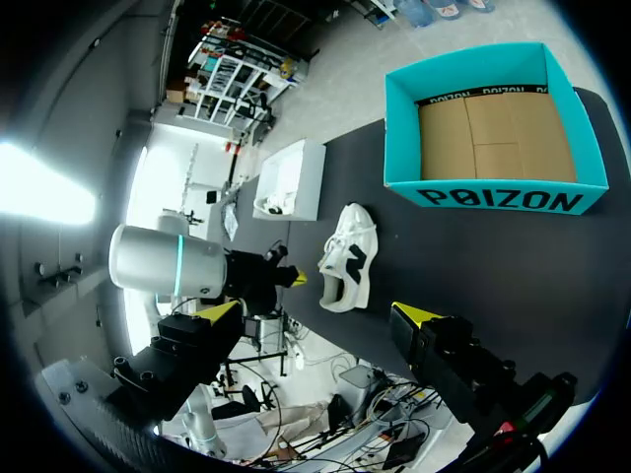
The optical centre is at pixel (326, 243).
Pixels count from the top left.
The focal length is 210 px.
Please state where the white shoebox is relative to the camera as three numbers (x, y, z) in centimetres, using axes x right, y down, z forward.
(-4.9, -26.1, 69.3)
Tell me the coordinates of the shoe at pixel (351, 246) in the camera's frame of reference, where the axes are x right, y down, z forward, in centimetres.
(8.3, 3.5, 50.6)
